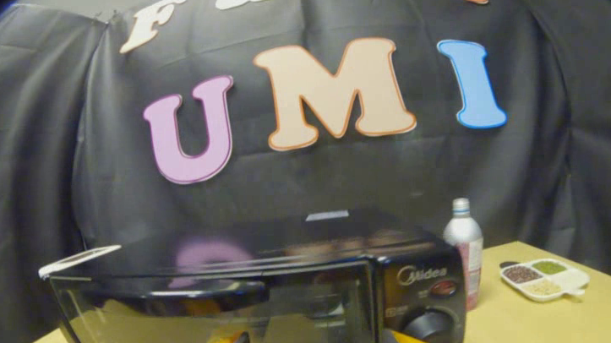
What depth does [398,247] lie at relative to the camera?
5.54 inches

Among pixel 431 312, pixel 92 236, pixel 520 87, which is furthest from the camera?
pixel 92 236

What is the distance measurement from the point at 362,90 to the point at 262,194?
1.217 ft

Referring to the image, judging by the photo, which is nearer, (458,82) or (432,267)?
(432,267)

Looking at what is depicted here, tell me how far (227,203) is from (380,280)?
23.56 inches

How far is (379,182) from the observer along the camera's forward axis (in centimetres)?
62.4

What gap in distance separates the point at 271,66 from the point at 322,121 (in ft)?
0.704

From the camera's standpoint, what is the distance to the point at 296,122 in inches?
25.26

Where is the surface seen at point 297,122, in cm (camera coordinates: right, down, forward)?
(-1.8, -13.4, 64.1)

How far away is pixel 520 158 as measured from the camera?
60.0cm

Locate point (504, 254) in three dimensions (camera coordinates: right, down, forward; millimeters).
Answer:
(492, 207, 522)

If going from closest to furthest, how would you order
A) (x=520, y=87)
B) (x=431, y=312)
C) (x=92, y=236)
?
(x=431, y=312), (x=520, y=87), (x=92, y=236)

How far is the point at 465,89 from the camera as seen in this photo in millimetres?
613

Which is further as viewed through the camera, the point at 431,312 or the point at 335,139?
the point at 335,139

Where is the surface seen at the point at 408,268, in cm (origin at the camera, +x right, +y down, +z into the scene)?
(5.1, 5.3, 12.1)

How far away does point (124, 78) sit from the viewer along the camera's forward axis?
76.0cm

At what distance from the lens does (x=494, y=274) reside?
435 mm

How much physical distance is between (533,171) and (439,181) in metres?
0.334

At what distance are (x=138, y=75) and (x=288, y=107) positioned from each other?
569 mm

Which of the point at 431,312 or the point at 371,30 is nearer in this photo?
the point at 431,312

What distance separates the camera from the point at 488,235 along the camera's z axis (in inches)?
23.89

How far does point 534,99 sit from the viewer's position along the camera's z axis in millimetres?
594

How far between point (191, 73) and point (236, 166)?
0.364 metres
